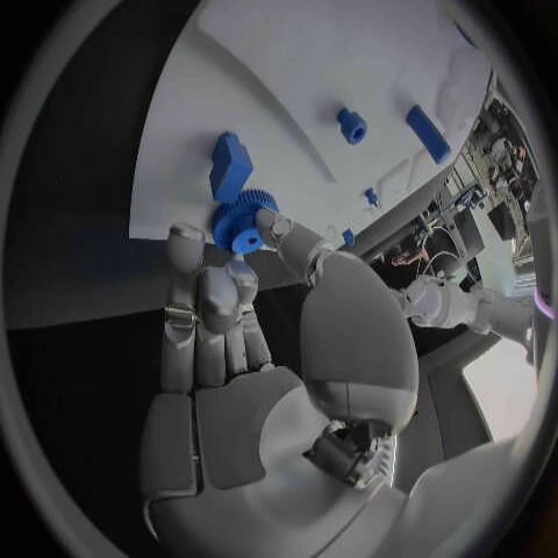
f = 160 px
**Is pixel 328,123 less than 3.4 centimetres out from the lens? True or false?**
False.

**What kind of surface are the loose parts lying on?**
They are lying on a smooth, pale white or grey tabletop.

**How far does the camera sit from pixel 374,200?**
Around 17.3 centimetres.

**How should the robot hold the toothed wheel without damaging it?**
Grip it gently, avoiding pressure on the teeth.

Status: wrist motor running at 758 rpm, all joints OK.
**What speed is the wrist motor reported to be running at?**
758 rpm

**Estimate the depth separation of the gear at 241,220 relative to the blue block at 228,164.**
Around 6.0 centimetres.

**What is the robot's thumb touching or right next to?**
The thumb is right next to a round blue part with teeth around its edge.

